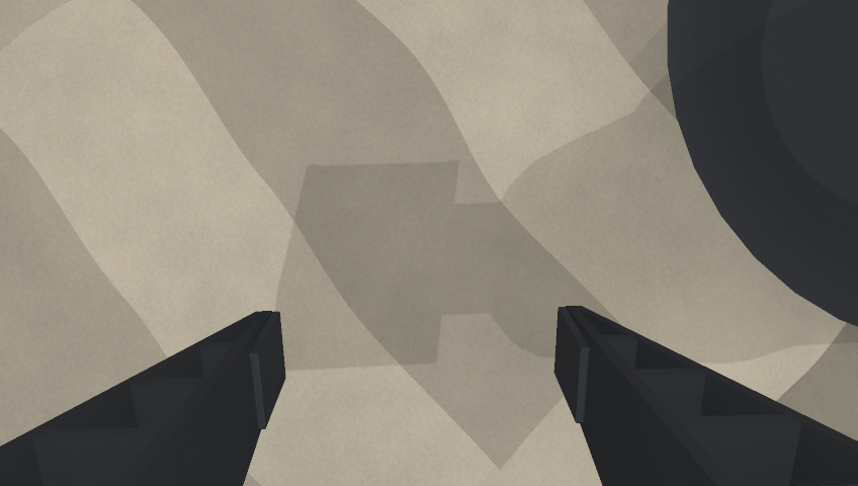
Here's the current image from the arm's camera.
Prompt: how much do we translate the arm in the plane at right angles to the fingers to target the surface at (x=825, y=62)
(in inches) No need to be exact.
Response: It needs 4 in to the right and 3 in up.

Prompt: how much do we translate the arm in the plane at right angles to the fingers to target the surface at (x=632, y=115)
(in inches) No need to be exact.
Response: It needs 2 in to the right and 2 in up.

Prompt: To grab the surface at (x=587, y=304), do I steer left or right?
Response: Easy: right.

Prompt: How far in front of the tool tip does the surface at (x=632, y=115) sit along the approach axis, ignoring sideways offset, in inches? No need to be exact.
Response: 1 in in the pointing direction.

